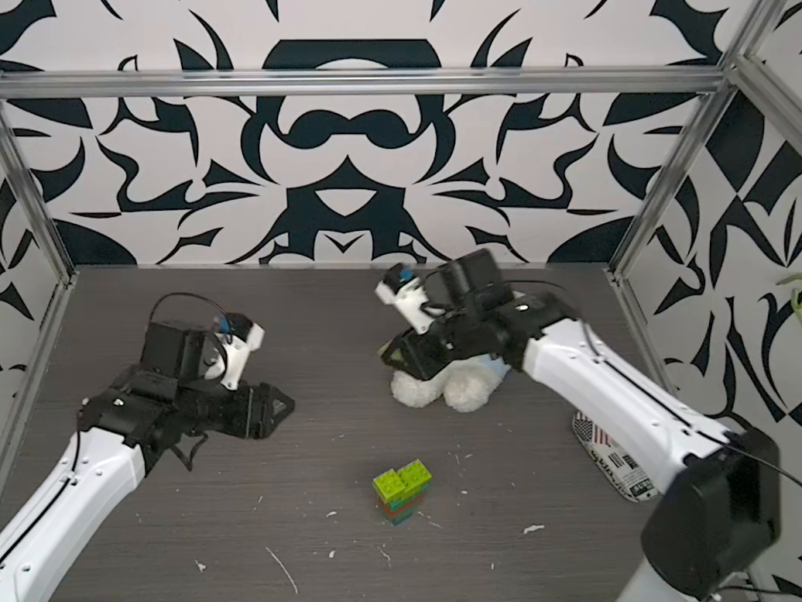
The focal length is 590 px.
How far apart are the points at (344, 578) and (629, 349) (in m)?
0.708
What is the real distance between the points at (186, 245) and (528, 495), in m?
0.807
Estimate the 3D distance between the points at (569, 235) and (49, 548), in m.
1.116
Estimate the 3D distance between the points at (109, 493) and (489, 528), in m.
0.597
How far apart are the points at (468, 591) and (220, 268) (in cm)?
77.7
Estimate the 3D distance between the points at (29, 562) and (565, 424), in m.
0.842
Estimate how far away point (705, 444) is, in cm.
47.7
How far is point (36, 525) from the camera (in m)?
0.461
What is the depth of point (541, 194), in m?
1.150
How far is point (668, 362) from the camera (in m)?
1.135
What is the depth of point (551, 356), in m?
0.567
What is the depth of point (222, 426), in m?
0.694
